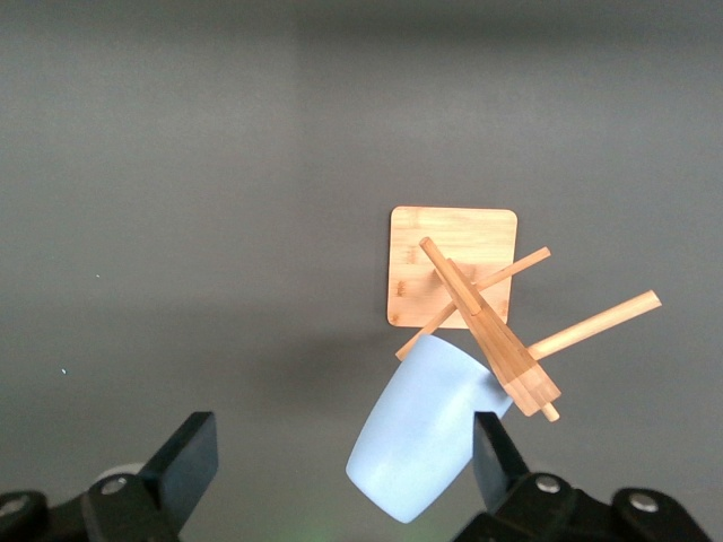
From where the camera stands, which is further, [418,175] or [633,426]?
[633,426]

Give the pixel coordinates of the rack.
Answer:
(453, 264)

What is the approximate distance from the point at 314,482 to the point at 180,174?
48.0cm

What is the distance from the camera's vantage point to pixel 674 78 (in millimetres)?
524

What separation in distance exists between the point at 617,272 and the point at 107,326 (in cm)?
70.1

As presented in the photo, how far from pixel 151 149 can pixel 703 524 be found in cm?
94.7

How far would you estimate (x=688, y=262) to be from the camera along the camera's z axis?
569 millimetres

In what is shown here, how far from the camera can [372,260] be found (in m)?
0.580

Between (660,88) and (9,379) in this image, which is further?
(9,379)

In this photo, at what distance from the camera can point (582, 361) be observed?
23.69 inches

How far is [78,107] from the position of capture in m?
0.551

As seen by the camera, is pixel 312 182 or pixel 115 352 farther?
pixel 115 352

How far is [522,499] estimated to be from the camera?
101 millimetres

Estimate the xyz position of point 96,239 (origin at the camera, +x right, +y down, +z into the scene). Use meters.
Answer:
(-0.362, -0.044, 0.586)

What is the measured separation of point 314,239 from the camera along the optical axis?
0.577m

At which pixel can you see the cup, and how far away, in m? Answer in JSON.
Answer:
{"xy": [425, 440], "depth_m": 0.269}

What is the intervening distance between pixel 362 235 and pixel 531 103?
0.871 ft

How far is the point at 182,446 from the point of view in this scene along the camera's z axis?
0.412 feet

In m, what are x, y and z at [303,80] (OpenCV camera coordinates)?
(-0.076, -0.237, 0.536)
